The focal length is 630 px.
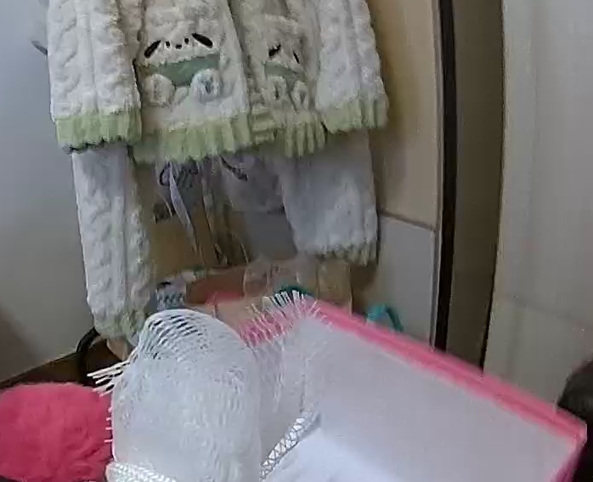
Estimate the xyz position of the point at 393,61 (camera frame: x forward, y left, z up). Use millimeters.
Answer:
(1134, -186, 334)

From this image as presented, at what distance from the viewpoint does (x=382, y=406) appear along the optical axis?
0.385 meters

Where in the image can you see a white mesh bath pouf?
(190, 461)

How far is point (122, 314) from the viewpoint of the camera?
1017 mm

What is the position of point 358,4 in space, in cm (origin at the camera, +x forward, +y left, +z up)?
(101.8, -11.5, 40.1)

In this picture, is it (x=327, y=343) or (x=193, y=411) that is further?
(x=327, y=343)

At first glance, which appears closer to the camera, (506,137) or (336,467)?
(336,467)

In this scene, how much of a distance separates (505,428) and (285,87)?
0.798m

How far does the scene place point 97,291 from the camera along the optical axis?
100.7cm

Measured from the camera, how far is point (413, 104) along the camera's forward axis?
114.2 cm

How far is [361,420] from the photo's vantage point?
15.83 inches

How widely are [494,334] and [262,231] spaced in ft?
2.151

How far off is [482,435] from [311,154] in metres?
0.896

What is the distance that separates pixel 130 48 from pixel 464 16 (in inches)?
23.45

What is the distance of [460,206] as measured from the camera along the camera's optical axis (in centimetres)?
120.5

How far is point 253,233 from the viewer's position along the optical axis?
1533 mm

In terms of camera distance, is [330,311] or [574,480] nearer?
[330,311]

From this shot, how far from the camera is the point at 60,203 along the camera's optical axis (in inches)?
58.86
